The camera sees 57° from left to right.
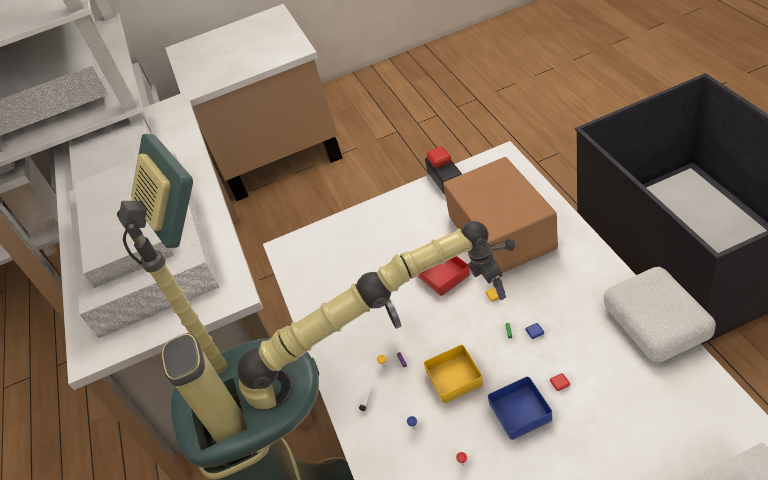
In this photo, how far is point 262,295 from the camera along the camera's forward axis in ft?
12.27

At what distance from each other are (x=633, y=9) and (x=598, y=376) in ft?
11.87

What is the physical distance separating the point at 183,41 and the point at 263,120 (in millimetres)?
763

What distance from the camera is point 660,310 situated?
6.996 feet

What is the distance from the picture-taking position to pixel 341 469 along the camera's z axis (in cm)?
263.5

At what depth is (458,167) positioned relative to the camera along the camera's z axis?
290.7 cm

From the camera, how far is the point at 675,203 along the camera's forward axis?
3.37 m

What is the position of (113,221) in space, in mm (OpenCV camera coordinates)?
(-1005, -69, 2650)

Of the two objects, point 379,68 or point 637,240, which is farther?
point 379,68

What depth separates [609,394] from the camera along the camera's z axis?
2074 mm

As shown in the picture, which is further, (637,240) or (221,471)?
(637,240)

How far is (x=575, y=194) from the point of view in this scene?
379.9 centimetres

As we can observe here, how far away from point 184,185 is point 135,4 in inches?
123.59

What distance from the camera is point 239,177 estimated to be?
425.5 cm

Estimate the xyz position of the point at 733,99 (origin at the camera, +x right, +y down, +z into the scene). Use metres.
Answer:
(1.596, -0.642, 3.256)

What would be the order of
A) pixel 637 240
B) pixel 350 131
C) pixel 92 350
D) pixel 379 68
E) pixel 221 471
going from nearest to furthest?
pixel 221 471 → pixel 92 350 → pixel 637 240 → pixel 350 131 → pixel 379 68

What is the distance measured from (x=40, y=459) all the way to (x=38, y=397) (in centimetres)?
37.4

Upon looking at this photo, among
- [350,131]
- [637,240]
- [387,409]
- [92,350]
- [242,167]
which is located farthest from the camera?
[350,131]

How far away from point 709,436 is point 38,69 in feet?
10.24

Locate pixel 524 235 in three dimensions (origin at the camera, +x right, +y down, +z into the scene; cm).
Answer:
(47.0, -1.5, 238.4)

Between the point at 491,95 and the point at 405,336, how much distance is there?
2.60 m

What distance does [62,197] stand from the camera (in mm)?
3210

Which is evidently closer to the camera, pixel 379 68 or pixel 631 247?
pixel 631 247
